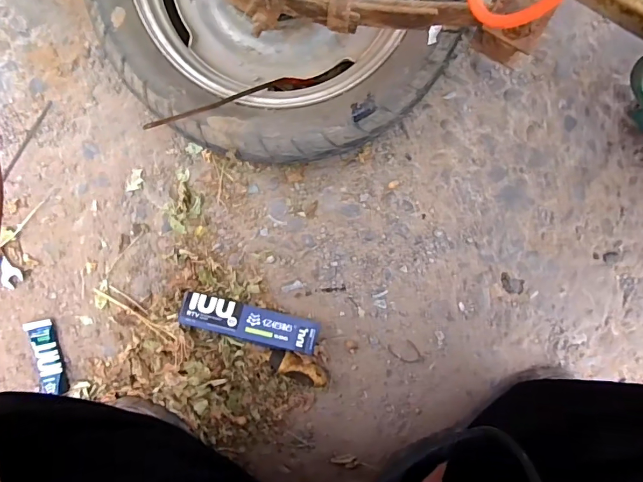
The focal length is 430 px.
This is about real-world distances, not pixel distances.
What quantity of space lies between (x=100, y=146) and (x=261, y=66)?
0.778ft

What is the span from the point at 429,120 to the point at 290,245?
9.53 inches

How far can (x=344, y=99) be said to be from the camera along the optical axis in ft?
1.540

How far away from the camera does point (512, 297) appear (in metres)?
0.570

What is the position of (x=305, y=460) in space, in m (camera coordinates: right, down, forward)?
(-0.022, 0.307, 0.599)

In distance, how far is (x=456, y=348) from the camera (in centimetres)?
57.3

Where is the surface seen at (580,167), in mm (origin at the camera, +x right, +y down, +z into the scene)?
(334, -95, 553)

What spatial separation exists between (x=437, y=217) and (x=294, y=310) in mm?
227

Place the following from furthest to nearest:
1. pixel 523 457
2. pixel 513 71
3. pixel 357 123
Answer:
pixel 513 71 > pixel 357 123 > pixel 523 457

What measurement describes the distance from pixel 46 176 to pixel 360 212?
0.417 meters

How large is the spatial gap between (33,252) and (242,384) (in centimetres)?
33.0

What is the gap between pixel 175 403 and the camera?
573 millimetres

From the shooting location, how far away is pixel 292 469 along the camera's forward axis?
60.0cm

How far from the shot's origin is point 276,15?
16.50 inches

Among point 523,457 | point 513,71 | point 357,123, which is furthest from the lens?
point 513,71

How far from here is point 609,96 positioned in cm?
54.1

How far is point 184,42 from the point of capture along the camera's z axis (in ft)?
1.614

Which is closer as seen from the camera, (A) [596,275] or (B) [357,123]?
(B) [357,123]

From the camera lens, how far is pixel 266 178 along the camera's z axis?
560 mm

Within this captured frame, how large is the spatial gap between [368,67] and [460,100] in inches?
5.94

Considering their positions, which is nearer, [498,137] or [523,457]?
[523,457]

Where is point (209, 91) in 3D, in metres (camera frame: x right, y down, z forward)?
(-0.123, -0.164, 0.471)

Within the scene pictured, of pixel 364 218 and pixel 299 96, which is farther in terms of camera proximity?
pixel 364 218
